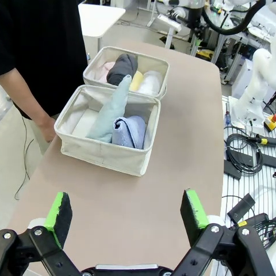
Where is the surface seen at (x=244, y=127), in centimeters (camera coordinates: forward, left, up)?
(102.7, -57.4, 5.8)

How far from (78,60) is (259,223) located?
970 mm

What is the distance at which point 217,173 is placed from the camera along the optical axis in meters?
0.687

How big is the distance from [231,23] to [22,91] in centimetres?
231.9

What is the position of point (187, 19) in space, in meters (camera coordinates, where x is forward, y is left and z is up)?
(0.523, -0.147, 0.338)

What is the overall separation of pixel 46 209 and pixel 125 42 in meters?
0.948

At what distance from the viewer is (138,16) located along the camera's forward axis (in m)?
3.476

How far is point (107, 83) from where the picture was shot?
0.723 metres

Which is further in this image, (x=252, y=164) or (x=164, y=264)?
(x=252, y=164)

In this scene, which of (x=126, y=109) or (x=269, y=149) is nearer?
(x=126, y=109)

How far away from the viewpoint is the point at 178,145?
727 millimetres

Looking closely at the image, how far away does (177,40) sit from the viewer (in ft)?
9.498

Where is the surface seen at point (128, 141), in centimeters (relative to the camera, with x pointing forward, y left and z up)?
(55.6, 2.7, -1.0)

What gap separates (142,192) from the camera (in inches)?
23.97

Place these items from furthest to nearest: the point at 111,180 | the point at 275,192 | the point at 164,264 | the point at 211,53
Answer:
the point at 211,53 > the point at 275,192 > the point at 111,180 > the point at 164,264

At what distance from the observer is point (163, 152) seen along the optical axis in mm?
700

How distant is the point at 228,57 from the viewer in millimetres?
2475

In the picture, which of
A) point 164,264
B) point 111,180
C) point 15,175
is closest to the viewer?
point 164,264

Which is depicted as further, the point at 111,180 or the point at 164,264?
the point at 111,180

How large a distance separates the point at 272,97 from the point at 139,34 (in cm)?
212.6

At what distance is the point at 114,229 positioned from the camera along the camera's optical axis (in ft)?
1.739

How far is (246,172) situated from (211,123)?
29.5cm

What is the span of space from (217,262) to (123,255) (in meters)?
0.356
